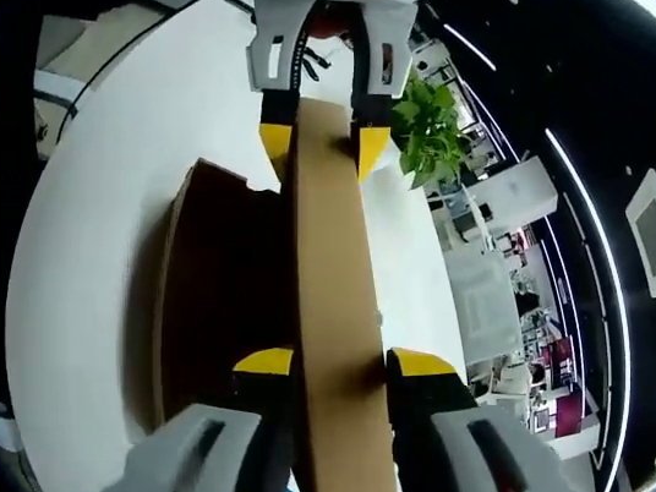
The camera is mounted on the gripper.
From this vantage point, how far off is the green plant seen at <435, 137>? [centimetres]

The estimated depth of the green plant seen at <435, 137> from the camera is 55.4 cm.

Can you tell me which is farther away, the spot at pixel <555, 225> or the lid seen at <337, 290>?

When the spot at pixel <555, 225> and the lid seen at <337, 290> are compared by camera distance, the farther is the spot at pixel <555, 225>.

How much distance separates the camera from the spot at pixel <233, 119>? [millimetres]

From the viewpoint of this photo, the spot at pixel <233, 119> is 407 mm away.

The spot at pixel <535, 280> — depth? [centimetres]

The range from the camera to the spot at pixel <535, 280> is 412.7 cm.

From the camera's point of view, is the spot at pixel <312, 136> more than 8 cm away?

Yes

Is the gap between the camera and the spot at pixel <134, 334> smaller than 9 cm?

No

